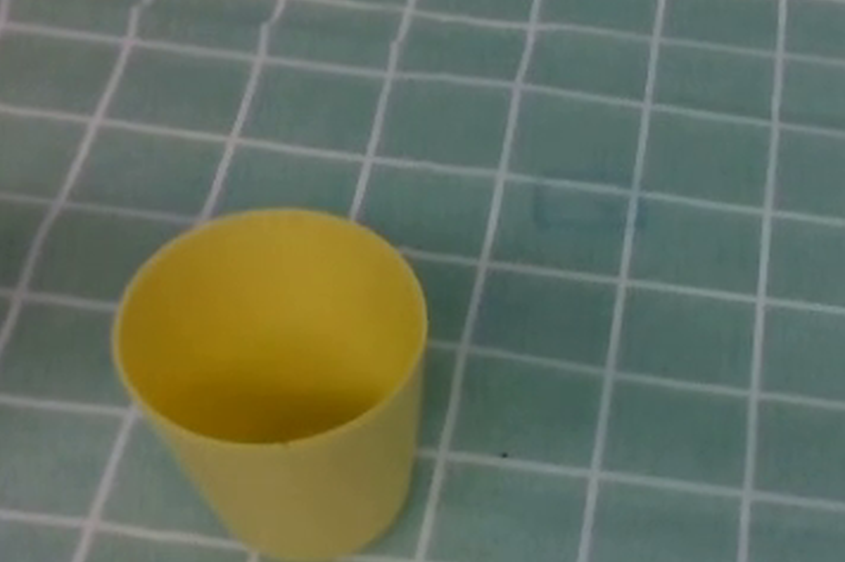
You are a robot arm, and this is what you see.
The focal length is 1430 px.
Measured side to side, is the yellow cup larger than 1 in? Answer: Yes.
